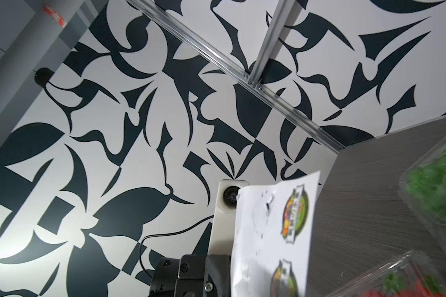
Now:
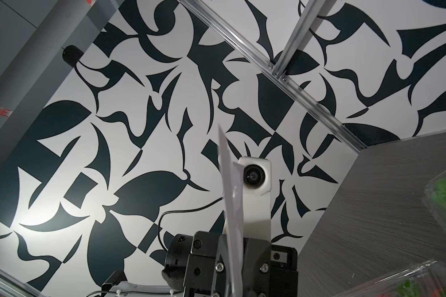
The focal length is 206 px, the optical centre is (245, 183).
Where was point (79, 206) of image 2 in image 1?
[55, 232]
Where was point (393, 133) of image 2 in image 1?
[367, 132]
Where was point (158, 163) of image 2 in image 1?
[139, 179]
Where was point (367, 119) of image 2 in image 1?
[342, 120]
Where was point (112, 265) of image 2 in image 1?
[94, 292]
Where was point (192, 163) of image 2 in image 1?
[174, 177]
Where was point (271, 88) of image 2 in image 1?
[248, 97]
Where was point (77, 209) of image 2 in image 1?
[53, 235]
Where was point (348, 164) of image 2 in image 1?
[329, 165]
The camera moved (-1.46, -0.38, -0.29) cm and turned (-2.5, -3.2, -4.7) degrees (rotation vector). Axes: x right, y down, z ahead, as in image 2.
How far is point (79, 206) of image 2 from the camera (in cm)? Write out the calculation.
In image 1: (55, 232)
Lens distortion: small
Without the rotation = (55, 232) rotated by (2.5, 3.2, 4.7) degrees = (74, 206)
Parallax in x = 74 - 79 = -5 px, too small to triangulate
Depth: about 65.5 cm
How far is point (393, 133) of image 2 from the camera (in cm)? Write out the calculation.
In image 1: (367, 132)
Lens distortion: small
Without the rotation = (367, 132) rotated by (2.5, 3.2, 4.7) degrees = (389, 131)
Parallax in x = 389 - 393 = -4 px, too small to triangulate
Depth: about 62.2 cm
